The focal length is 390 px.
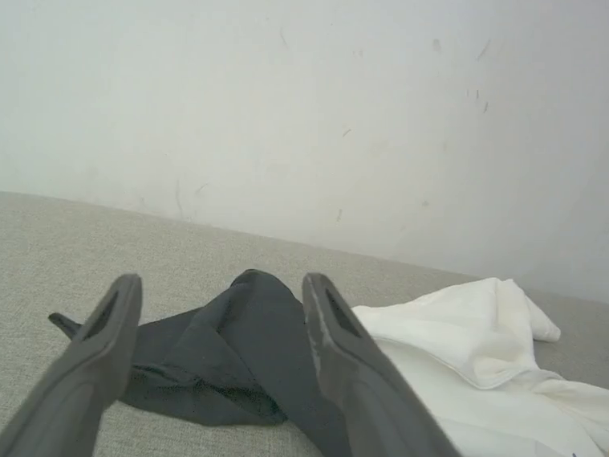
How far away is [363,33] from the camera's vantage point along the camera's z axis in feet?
1.771

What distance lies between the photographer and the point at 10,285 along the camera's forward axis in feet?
0.933

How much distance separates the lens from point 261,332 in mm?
256

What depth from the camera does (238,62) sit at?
541 mm

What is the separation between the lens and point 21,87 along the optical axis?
525 mm

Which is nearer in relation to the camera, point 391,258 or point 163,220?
point 163,220

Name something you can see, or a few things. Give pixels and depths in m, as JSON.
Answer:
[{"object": "black sleeve", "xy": [215, 358], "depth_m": 0.228}, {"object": "pale wall", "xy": [240, 68], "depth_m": 0.545}]

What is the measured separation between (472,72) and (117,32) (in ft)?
1.606

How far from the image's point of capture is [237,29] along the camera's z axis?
1.714 ft

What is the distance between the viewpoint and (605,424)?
0.272 metres

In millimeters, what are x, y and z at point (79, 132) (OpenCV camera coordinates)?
(-348, -148, 564)

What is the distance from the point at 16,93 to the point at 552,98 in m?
0.774

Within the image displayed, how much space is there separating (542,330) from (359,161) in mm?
324

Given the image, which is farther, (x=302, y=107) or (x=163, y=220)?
(x=302, y=107)

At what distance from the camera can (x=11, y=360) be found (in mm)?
225

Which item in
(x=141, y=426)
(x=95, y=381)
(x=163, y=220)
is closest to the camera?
(x=95, y=381)

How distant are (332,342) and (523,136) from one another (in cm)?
63.9

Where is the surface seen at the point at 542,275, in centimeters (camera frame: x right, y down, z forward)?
(40.0, 8.0, 73.9)
